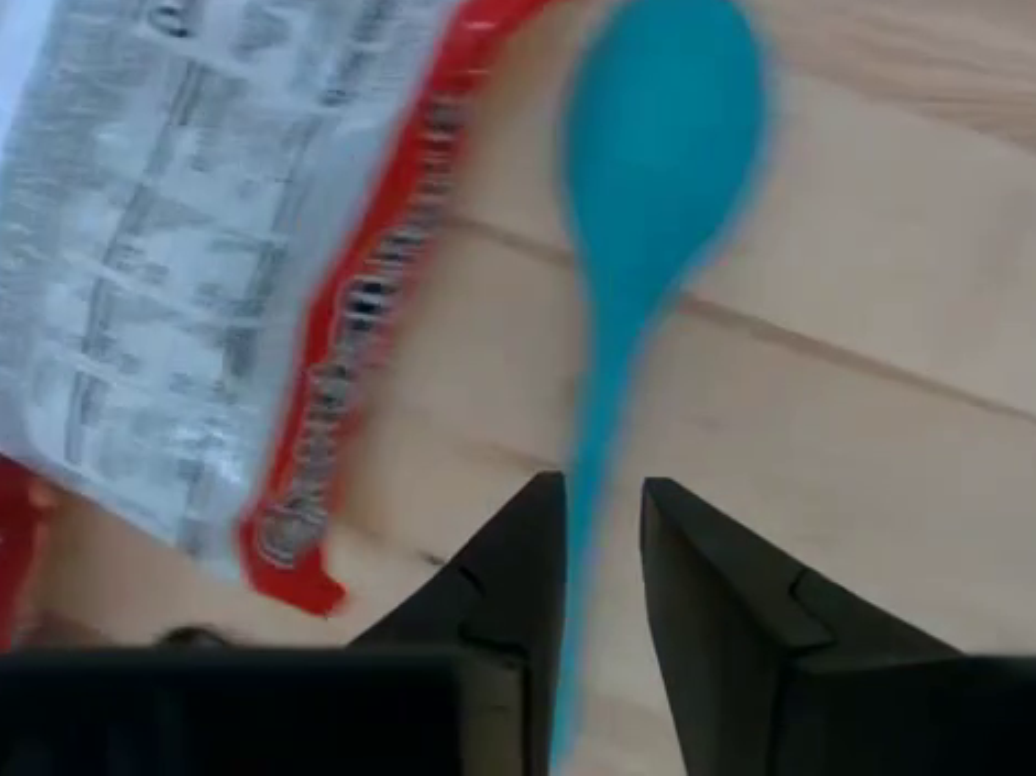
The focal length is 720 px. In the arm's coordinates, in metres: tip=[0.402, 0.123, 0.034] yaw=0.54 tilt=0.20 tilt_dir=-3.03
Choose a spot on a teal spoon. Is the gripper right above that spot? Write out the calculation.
Teal spoon: pixel (667, 108)
Spot straight below the gripper: (627, 416)
Offset right in the image ≈ 0.006 m
Offset up in the image ≈ 0.061 m
Image right, in the arm's axes = (cos(yaw), sin(yaw)) = (cos(0.54), sin(0.54)) = (0.858, 0.514)
Image up, in the arm's axes = (-sin(yaw), cos(yaw)) = (-0.514, 0.858)
Move = offset right × image right + offset up × image up = 0.006 × (0.858, 0.514) + 0.061 × (-0.514, 0.858) = (-0.026, 0.055) m
Goal = tip + move = (0.402, 0.123) + (-0.026, 0.055) = (0.376, 0.178) m
Length of the move = √((-0.026)² + 0.055²) = 0.061 m
Lined up (within 0.02 m)? 0.061 ≥ 0.02, so no
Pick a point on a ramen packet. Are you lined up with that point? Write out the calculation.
Ramen packet: pixel (155, 183)
Spot straight below the gripper: (627, 416)
Offset right in the image ≈ -0.069 m
Offset up in the image ≈ 0.047 m
Image right, in the arm's axes = (cos(yaw), sin(yaw)) = (cos(0.54), sin(0.54)) = (0.858, 0.514)
Image up, in the arm's axes = (-sin(yaw), cos(yaw)) = (-0.514, 0.858)
Move = offset right × image right + offset up × image up = -0.069 × (0.858, 0.514) + 0.047 × (-0.514, 0.858) = (-0.083, 0.005) m
Goal = tip + move = (0.402, 0.123) + (-0.083, 0.005) = (0.319, 0.128) m
Length of the move = √((-0.083)² + 0.005²) = 0.083 m
Lined up (within 0.02 m)? 0.083 ≥ 0.02, so no
